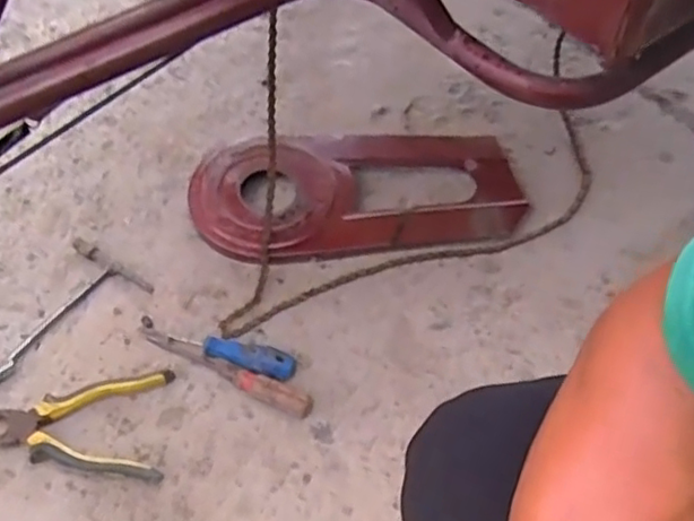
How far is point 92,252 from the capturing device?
0.83m

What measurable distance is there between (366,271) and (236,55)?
0.45 m

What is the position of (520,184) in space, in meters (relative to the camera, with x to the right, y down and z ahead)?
(0.231, -0.101, 0.904)

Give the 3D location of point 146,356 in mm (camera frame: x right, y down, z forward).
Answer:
(-218, 105, 750)

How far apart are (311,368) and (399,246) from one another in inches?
7.76

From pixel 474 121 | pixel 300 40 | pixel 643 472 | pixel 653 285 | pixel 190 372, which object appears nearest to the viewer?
pixel 643 472

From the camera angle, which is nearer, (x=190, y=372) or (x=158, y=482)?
(x=158, y=482)

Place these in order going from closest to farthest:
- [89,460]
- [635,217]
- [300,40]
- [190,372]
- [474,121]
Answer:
1. [89,460]
2. [190,372]
3. [635,217]
4. [474,121]
5. [300,40]

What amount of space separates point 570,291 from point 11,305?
65.5cm

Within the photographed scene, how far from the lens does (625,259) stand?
0.84m

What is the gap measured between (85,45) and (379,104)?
0.53 metres

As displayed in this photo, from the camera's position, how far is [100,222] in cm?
86.6

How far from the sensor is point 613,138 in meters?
0.97

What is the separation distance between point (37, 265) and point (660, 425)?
744mm

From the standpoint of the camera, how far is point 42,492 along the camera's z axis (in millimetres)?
657

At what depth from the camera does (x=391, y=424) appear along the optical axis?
0.71 m

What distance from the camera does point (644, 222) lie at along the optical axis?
88.4 centimetres

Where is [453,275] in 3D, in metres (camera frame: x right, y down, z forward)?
(0.130, 0.018, 0.830)

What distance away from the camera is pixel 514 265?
845 millimetres

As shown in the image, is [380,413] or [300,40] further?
[300,40]

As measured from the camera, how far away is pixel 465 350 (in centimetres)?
77.0

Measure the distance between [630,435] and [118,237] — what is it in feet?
2.31

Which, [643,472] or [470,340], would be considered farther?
[470,340]
